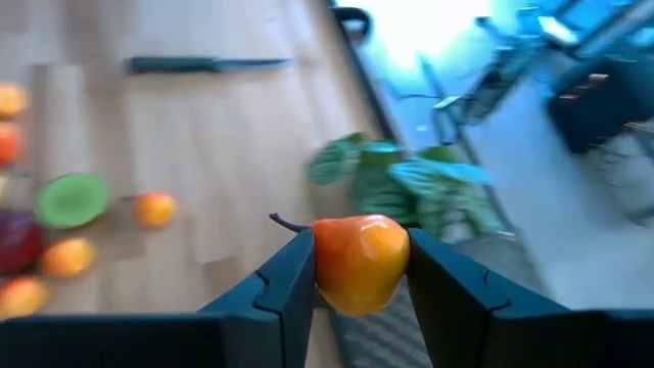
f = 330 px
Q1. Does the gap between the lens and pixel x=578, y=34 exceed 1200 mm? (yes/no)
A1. Yes.

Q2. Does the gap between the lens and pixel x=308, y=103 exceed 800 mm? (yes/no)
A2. No.

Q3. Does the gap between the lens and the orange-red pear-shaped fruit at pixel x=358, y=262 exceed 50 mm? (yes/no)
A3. Yes.

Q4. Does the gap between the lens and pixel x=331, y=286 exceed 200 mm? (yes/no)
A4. No.

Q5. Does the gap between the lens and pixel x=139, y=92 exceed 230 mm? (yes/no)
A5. Yes.

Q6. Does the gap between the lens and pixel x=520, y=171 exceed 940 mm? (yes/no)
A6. Yes.

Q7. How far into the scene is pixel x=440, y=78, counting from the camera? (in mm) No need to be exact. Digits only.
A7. 2158

